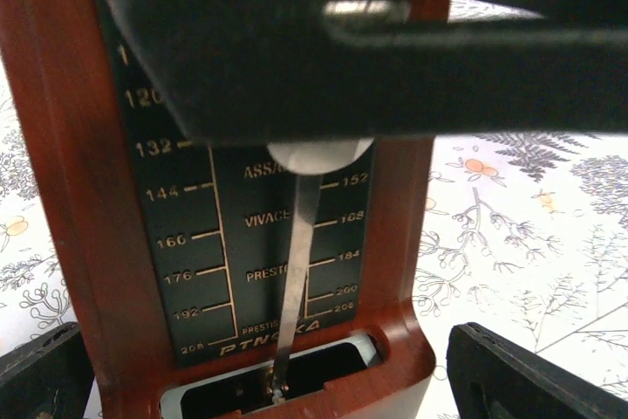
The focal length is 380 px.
If the brown wooden metronome at [168, 207] is going to bump into the thin metal rod at [296, 259] by moving sideways, it has to move which way in the picture, right or left?
right
If a tool sweeps the thin metal rod at [296, 259] leftward in the camera image, does the thin metal rod at [296, 259] get closer to the brown wooden metronome at [168, 207]?
yes
